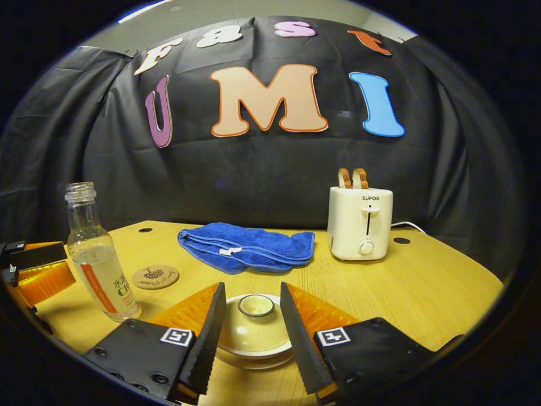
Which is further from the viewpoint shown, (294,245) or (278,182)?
(278,182)

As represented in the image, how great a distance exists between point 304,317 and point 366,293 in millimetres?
231

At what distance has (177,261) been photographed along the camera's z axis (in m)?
0.360

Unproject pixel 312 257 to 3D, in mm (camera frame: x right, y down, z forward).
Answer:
(106, 153, 423)

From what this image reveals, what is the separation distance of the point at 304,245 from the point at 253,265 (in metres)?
0.170

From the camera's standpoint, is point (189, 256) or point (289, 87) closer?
point (189, 256)

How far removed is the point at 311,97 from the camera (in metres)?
0.513

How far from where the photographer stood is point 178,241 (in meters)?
0.467

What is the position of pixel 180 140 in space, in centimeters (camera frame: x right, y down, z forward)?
(-33.1, -27.0, 58.2)

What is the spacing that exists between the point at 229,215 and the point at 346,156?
0.477 meters

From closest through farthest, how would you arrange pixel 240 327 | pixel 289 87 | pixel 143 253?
pixel 240 327
pixel 143 253
pixel 289 87

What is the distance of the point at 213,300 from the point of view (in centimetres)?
10.5

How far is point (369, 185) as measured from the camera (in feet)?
1.820

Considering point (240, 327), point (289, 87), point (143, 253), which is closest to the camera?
point (240, 327)

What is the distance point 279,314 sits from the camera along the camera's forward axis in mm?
121

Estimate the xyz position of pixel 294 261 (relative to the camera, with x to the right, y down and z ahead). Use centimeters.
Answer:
(5.3, 14.3, 37.0)

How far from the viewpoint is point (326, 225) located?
62.7 cm

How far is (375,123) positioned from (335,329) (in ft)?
2.203

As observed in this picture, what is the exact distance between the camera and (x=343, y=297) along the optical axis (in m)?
0.244

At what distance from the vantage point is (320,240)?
0.548 metres

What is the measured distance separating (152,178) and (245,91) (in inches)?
20.72

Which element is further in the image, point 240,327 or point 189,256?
point 189,256

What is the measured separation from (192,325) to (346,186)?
0.454 meters
